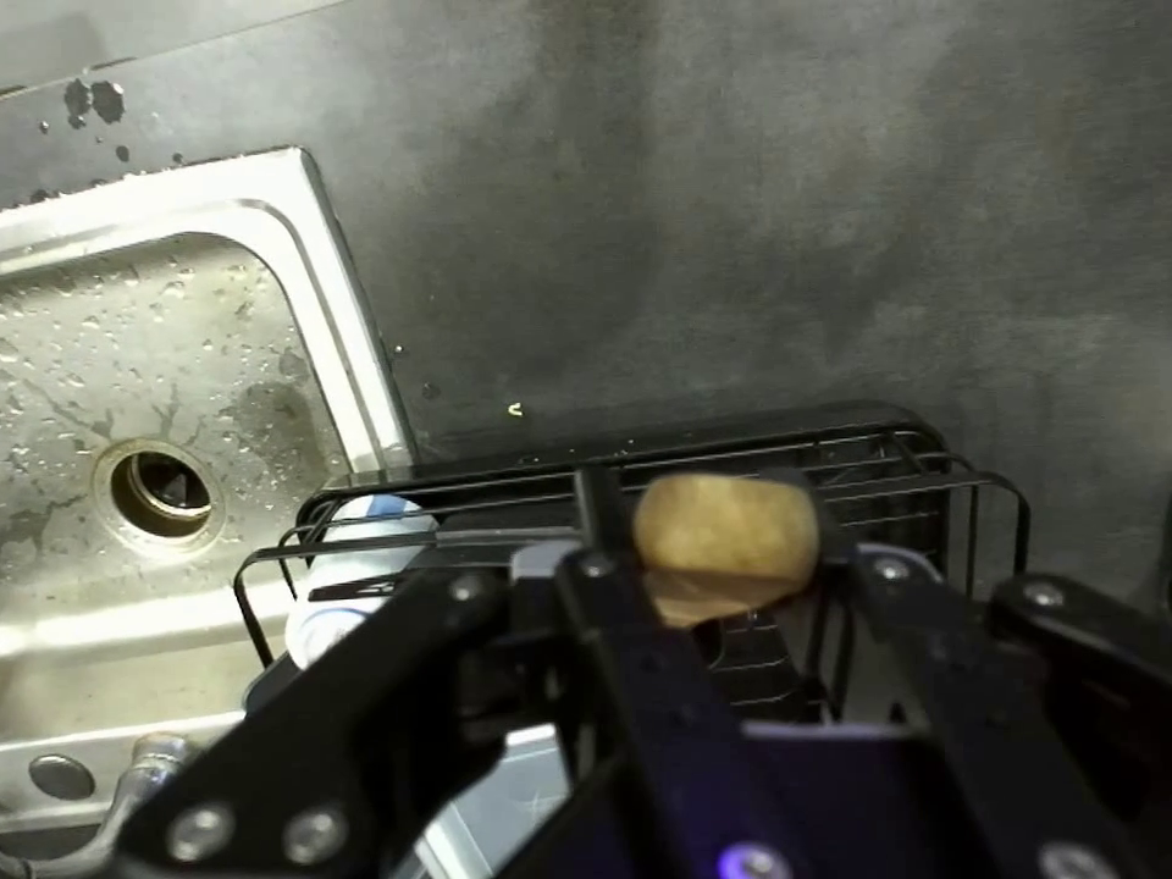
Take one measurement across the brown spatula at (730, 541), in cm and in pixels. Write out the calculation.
Physical span ≈ 2.3 cm
Edge pixels: (713, 473), (748, 612)
Span in pixels = sqrt((748 - 713)^2 + (612 - 473)^2) = 143 px
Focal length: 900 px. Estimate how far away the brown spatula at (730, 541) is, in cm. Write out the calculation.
Depth = focal length * physical span / span in pixels = 900 * 2.3 / 143 = 14.5 cm
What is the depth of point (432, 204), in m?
0.490
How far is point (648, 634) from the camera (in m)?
0.104
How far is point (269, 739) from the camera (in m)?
0.091
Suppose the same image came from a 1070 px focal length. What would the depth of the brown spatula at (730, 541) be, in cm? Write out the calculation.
Depth = focal length * physical span / span in pixels = 1070 * 2.3 / 143 = 17.2 cm
